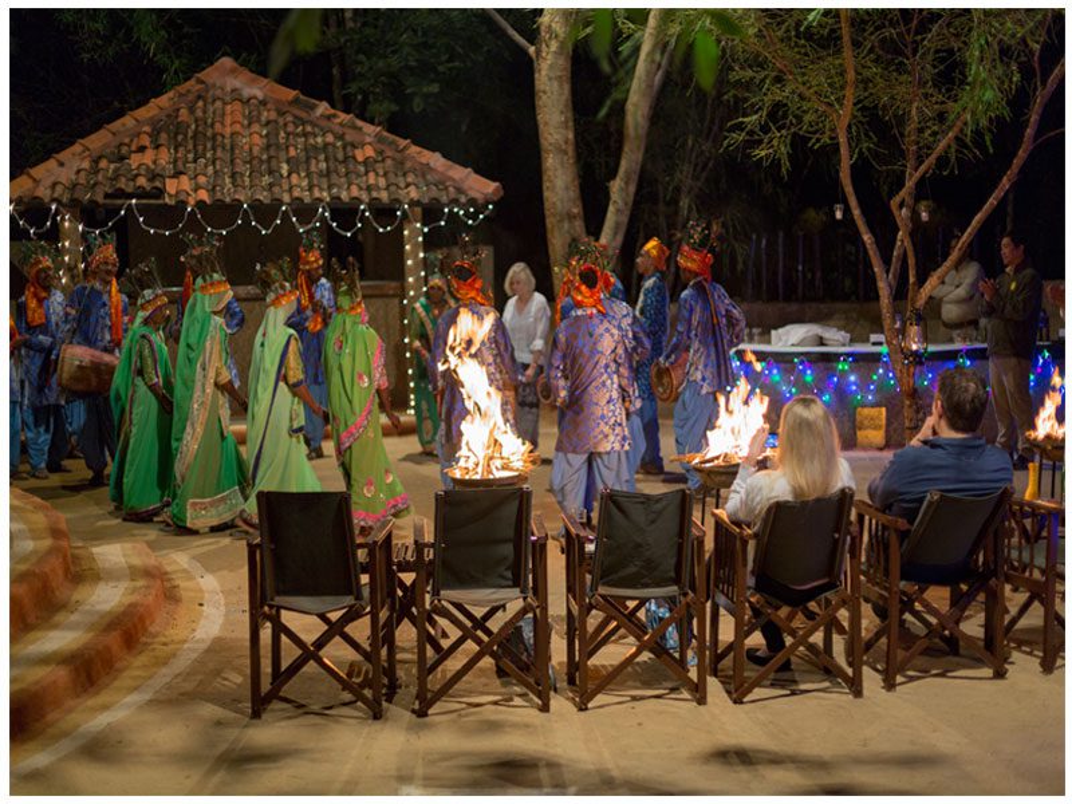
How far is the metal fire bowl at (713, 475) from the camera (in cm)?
729.7
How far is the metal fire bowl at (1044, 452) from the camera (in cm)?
836.7
